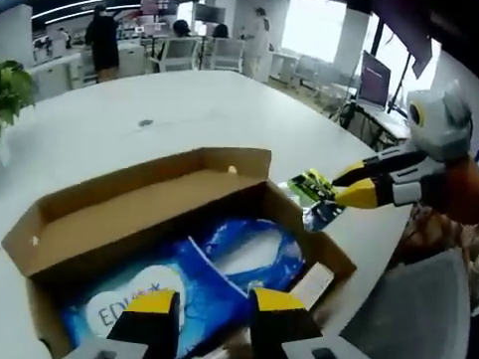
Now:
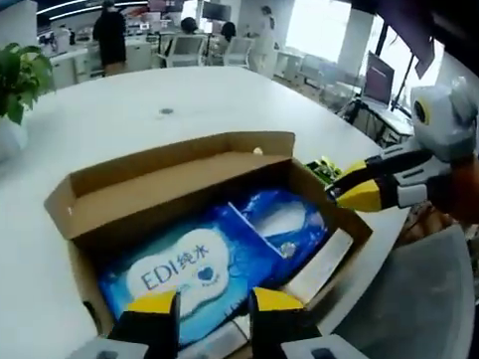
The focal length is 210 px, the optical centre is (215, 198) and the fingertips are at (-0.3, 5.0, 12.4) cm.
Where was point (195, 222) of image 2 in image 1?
[151, 258]
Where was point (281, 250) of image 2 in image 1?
[246, 289]
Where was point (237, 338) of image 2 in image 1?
out of view
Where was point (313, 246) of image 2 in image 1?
[288, 280]
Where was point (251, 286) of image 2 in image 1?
[209, 329]
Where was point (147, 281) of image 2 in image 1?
[104, 317]
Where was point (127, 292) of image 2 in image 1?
[87, 326]
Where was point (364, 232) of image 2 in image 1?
[346, 267]
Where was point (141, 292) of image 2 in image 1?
[99, 327]
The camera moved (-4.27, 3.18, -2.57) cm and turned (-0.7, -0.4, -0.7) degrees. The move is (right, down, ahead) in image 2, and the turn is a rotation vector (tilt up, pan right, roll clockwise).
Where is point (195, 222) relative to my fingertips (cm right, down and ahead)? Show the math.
Match in image 1: (151, 258)
Lens distortion: too large to triangulate
Depth by eye ≈ 23.3 cm
Right of the camera = (x − centre x) × depth / focal length = (195 − 215) × 23.3 / 210 = -2.2 cm
Down from the camera = (y − centre y) × depth / focal length = (222 − 198) × 23.3 / 210 = 2.7 cm
From the fingertips = (right, down, depth) − fingertips = (-2.2, 2.7, 23.3) − (-0.3, 5.0, 12.4) = (-1.9, -2.3, 10.9) cm
Between the fingers? no
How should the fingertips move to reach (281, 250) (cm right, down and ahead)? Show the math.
Match in image 1: (246, 289)
Lens distortion: too large to triangulate
Depth by eye ≈ 22.6 cm
Right of the camera ≈ 7.5 cm
Down from the camera ≈ 5.9 cm
From the fingertips = (right, down, depth) − fingertips = (7.5, 5.9, 22.6) − (-0.3, 5.0, 12.4) = (7.8, 0.9, 10.2) cm
Between the fingers? no
